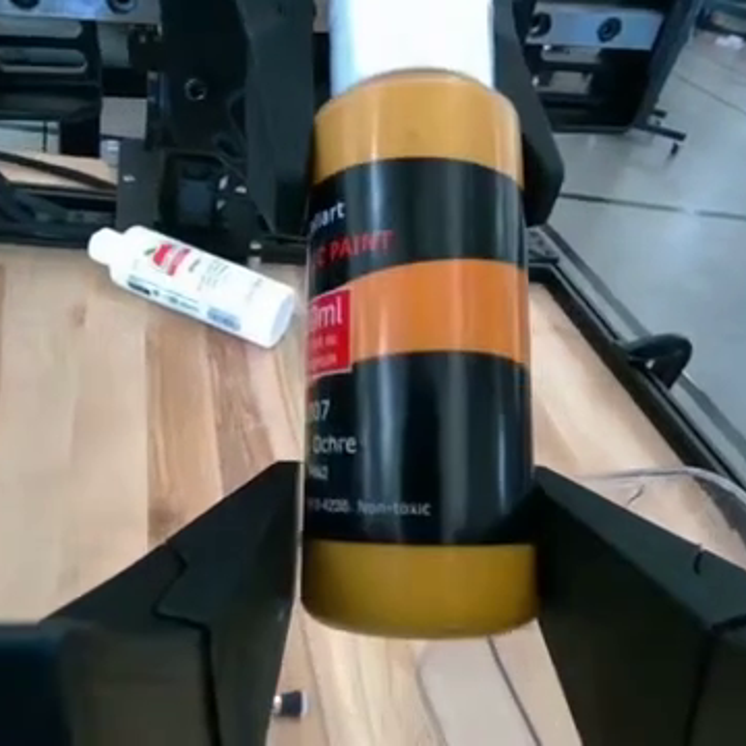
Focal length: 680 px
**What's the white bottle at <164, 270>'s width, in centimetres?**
A gripper closing on the white bottle at <164, 270> needs an opening of about 4.6 centimetres.

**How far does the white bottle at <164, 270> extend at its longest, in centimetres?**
The estimated length of the white bottle at <164, 270> is 16.7 centimetres.

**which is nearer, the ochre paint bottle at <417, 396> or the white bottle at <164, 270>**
Out of the ochre paint bottle at <417, 396> and the white bottle at <164, 270>, closest to the camera is the ochre paint bottle.

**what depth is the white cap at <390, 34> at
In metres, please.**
The white cap at <390, 34> has a depth from the camera of 0.105 metres.

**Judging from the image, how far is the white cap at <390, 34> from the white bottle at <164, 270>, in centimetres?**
A string stretched from the white cap at <390, 34> to the white bottle at <164, 270> would measure 41.9 centimetres.

